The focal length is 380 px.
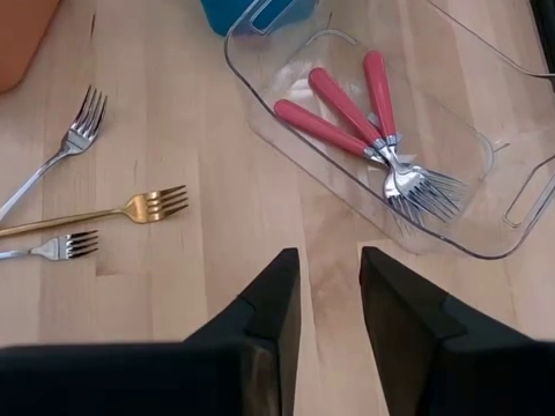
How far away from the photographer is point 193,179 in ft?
1.16

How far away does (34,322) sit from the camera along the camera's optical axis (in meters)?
0.32

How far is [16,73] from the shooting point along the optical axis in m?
0.35

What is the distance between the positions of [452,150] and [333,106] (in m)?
0.13

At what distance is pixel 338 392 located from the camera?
0.32 metres

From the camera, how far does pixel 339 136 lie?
1.168 ft

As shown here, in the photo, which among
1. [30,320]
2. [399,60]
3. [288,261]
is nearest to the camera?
[288,261]

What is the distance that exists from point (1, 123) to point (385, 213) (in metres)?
0.37

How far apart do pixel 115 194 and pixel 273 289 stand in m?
0.31

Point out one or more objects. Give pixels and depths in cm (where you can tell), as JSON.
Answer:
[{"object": "clear container", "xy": [522, 138]}, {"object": "gold fork", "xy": [94, 214], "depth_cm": 33.9}]

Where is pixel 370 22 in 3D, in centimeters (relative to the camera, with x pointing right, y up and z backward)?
(10.1, 20.0, -40.1)

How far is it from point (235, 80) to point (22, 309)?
0.925 feet

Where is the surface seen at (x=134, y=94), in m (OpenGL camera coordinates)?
(-0.139, 0.111, -0.369)

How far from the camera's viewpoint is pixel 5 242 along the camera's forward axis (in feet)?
1.09

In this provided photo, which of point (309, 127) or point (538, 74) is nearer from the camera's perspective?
point (309, 127)

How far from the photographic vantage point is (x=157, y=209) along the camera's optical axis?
342 mm

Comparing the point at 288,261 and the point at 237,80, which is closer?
the point at 288,261

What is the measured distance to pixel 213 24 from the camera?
37.8cm
